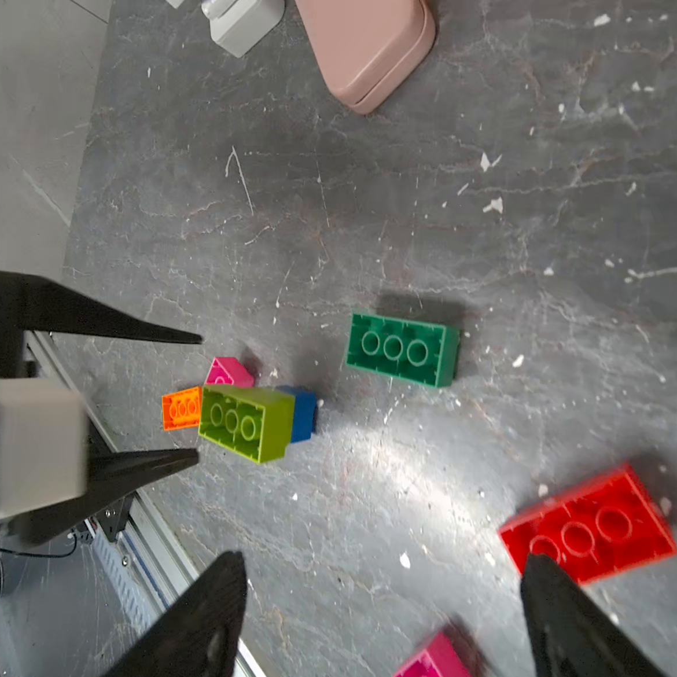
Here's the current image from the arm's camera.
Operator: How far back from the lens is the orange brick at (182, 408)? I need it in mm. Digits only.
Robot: 370
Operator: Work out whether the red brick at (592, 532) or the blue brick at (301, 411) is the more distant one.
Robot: blue brick
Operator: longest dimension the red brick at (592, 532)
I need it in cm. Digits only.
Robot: 6.8
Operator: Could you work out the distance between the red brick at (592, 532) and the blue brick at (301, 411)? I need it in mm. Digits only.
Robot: 185
